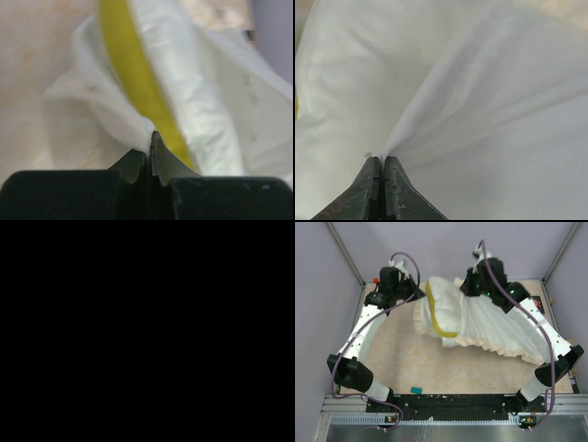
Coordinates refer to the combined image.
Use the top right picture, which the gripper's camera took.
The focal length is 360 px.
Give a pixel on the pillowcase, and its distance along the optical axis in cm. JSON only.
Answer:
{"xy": [579, 137], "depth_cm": 36.8}

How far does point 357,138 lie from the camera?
235 millimetres

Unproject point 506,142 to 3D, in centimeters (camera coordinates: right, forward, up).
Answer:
(6.1, 35.2, -3.1)

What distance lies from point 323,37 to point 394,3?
0.061 m

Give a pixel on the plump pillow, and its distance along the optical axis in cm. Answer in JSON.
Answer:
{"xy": [373, 38], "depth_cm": 26.2}

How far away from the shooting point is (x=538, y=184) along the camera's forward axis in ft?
1.157

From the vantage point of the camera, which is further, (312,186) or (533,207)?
(533,207)

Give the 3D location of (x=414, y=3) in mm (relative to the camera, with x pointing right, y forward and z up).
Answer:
(-22, 279, 83)

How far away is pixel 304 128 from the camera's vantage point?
0.234 metres

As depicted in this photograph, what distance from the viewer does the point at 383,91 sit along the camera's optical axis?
254 mm

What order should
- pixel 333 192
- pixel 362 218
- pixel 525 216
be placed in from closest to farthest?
pixel 362 218 → pixel 333 192 → pixel 525 216

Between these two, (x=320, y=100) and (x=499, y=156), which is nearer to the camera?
(x=320, y=100)

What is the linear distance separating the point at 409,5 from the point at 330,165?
13.8 centimetres

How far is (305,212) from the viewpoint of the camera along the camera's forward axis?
0.213 m

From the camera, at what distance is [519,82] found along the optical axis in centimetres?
36.0

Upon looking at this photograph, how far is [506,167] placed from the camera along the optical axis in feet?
1.143

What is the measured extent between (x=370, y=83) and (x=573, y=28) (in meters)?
0.238

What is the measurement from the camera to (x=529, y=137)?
0.358m

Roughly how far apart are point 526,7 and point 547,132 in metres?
0.129
